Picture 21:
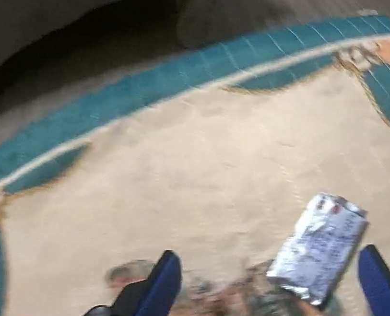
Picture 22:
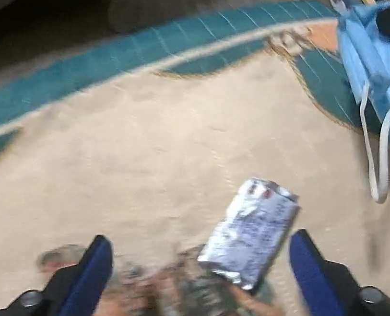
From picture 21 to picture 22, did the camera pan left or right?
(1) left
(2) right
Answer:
(2) right
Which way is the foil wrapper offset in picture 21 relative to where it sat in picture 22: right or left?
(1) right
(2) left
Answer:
(1) right
